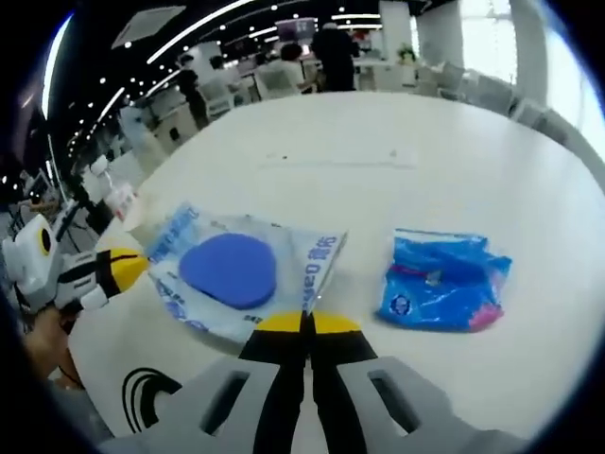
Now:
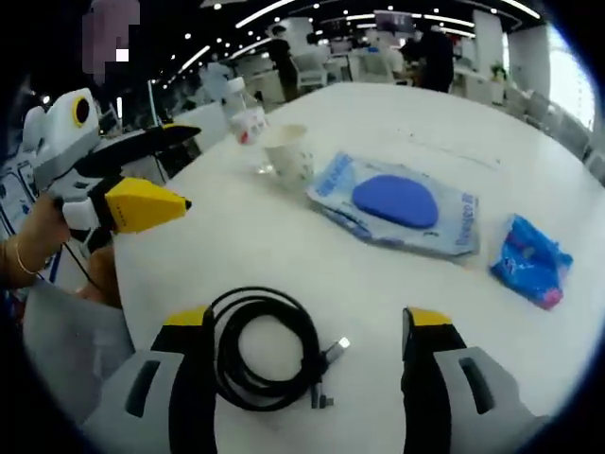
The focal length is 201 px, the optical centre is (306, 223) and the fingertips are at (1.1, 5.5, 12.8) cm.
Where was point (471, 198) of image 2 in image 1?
[331, 243]
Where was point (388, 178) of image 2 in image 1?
[227, 238]
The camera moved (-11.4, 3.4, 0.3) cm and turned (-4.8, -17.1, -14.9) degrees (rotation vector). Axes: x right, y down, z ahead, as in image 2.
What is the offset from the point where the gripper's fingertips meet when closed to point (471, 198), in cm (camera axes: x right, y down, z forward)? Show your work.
Same point in image 1: (331, 243)
Lens distortion: too large to triangulate
Depth by eye ≈ 18.4 cm
Right of the camera ≈ 20.3 cm
Down from the camera ≈ -3.1 cm
From the fingertips = (right, down, depth) − fingertips = (20.3, -3.1, 18.4) − (1.1, 5.5, 12.8) = (19.2, -8.6, 5.6) cm
If I closed now, would that point be between the fingertips? no
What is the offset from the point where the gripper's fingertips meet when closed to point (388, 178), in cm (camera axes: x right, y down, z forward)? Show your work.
Same point in image 1: (227, 238)
Lens distortion: too large to triangulate
Depth by eye ≈ 24.5 cm
Right of the camera ≈ 10.9 cm
Down from the camera ≈ -6.0 cm
From the fingertips = (right, down, depth) − fingertips = (10.9, -6.0, 24.5) − (1.1, 5.5, 12.8) = (9.8, -11.5, 11.7) cm
If I closed now, would that point be between the fingertips? no
